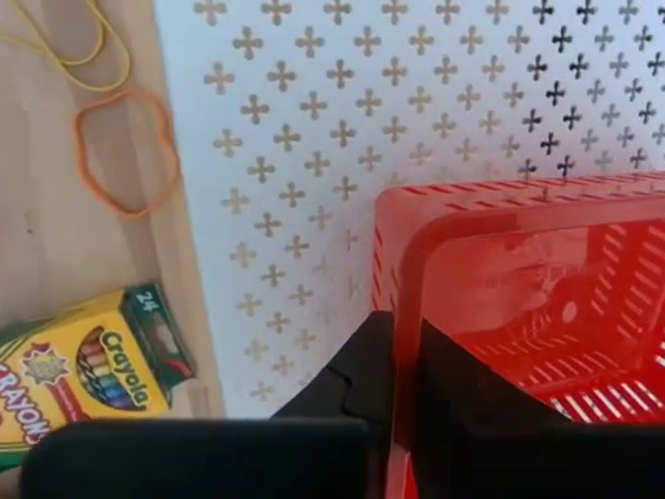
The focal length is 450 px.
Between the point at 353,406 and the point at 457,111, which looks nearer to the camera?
the point at 353,406

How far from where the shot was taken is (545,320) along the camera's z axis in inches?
6.33

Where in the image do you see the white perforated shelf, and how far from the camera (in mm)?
(333, 153), 128 mm

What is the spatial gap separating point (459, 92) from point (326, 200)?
51mm

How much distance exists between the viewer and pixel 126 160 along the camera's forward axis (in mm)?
241

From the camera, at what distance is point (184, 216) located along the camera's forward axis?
0.846ft

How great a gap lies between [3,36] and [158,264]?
0.127m

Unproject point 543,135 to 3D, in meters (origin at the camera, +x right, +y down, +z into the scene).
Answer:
(0.069, -0.037, 0.142)

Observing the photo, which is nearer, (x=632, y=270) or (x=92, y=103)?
(x=632, y=270)

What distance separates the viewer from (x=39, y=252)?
246 mm

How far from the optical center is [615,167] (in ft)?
0.505

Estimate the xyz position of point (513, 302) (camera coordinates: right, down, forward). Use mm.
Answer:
(64, 19, 155)

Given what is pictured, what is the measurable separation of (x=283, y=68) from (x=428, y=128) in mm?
45

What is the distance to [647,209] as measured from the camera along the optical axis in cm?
8.3

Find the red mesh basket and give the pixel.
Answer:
[583,290]

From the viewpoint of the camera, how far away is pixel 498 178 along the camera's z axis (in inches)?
5.65

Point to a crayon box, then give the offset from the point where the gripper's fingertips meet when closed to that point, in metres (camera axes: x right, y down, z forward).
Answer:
(50,374), offset (-0.164, 0.046, 0.132)

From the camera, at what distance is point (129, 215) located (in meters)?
0.251

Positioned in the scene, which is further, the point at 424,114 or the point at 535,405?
the point at 424,114

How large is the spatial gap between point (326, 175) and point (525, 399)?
0.084m
